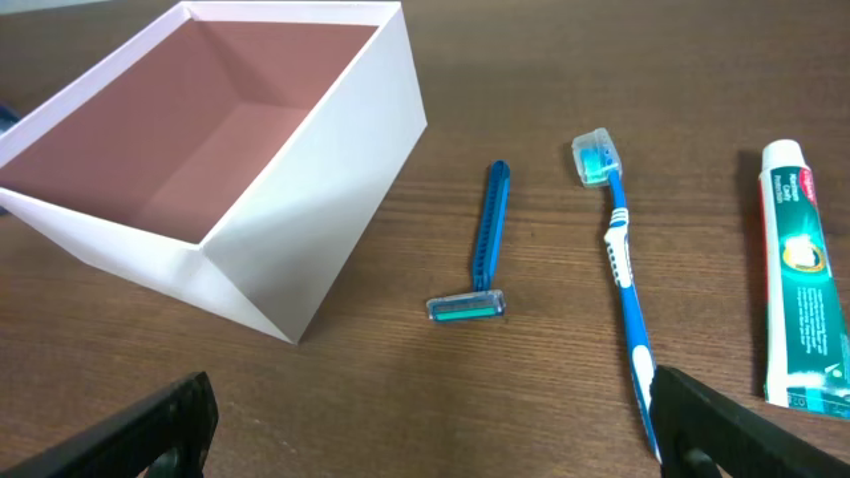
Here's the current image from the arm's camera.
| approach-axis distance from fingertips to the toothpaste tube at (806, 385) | 6 cm |
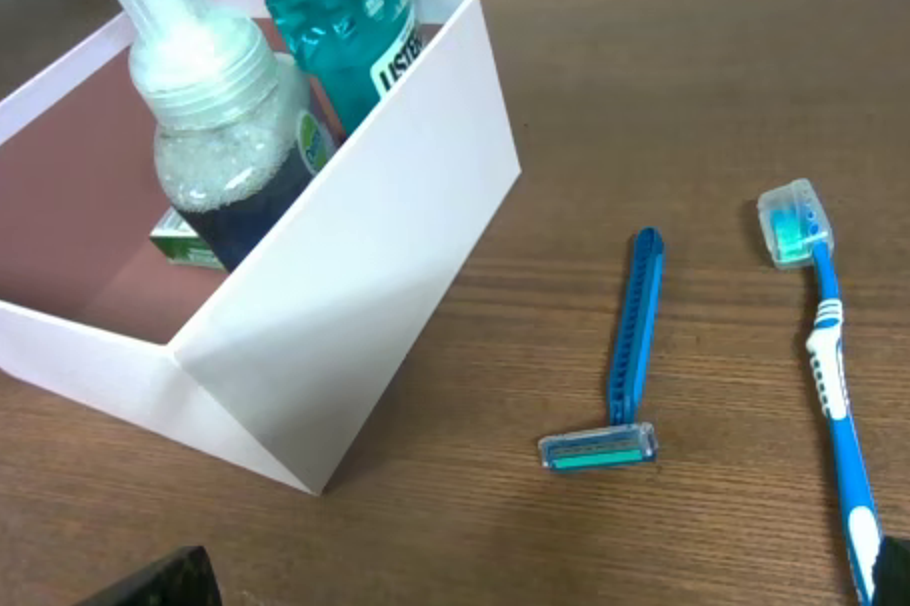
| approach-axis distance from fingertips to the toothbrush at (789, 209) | 19 cm |
